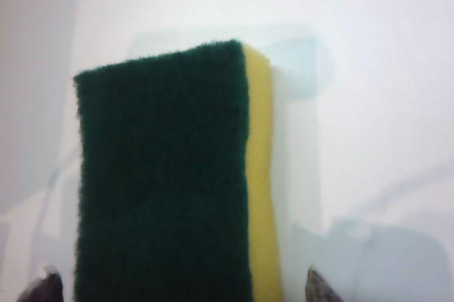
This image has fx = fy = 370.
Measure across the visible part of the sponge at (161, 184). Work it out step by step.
Physical size: about 7.1 cm
Endpoints: (81, 187), (268, 182)
Size in the image = sqrt((268 - 81)^2 + (187 - 182)^2) = 187 px
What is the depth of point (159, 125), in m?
0.13
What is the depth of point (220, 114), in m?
0.12
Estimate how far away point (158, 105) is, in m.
0.13
